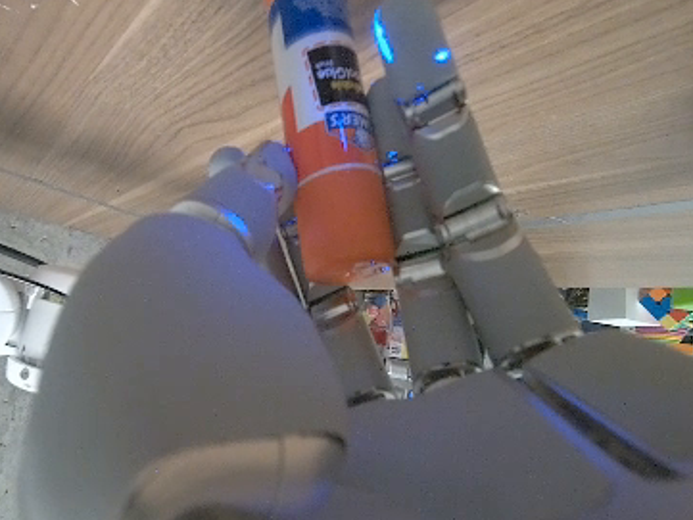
### Estimate how far the spot at pixel (626, 96) lies from the spot at pixel (590, 139) in the physical scene. (Unit: cm)
4.1 centimetres

### At what distance from the camera does the spot at pixel (657, 323) appear, in cm?
76.8 centimetres

### When you look at this picture and think about how far things are from the camera, which would you say is nearer, the spot at pixel (95, 187) or the spot at pixel (626, 96)?
The spot at pixel (626, 96)

